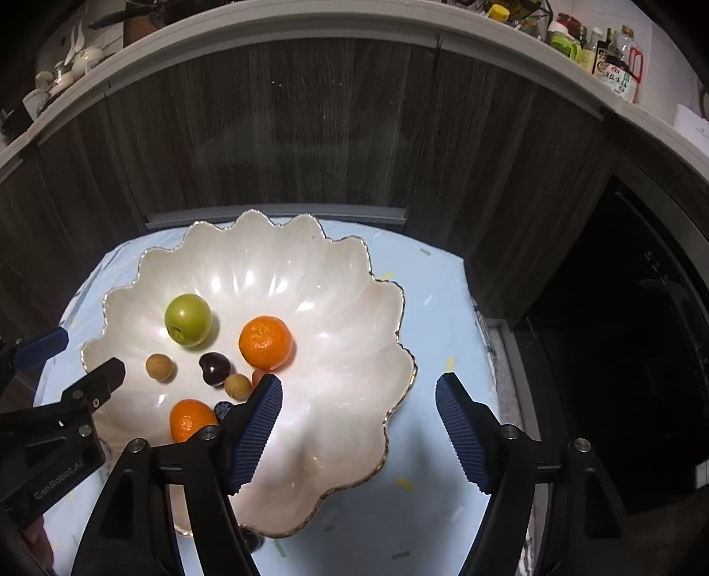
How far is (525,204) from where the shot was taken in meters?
0.457

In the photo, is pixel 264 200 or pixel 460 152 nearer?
pixel 460 152

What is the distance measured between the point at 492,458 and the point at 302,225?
25.0cm

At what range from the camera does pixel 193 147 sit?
362mm

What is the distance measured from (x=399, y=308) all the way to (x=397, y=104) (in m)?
0.337

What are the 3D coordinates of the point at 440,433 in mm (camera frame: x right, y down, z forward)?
(68, 105, 201)

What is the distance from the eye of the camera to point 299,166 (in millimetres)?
419

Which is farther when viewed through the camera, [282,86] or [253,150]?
[253,150]

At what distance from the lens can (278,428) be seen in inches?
7.73

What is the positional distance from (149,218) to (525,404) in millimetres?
1081

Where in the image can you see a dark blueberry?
(223, 409)

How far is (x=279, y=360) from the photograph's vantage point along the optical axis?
0.695ft

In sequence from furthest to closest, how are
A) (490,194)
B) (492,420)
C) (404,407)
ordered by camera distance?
(490,194) > (404,407) > (492,420)

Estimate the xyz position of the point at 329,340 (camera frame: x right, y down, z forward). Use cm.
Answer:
(-2.6, 3.1, 24.5)

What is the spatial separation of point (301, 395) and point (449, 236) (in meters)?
0.456

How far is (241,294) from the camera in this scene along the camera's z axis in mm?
268

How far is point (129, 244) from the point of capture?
32.2 centimetres

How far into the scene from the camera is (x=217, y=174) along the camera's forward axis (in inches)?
16.31
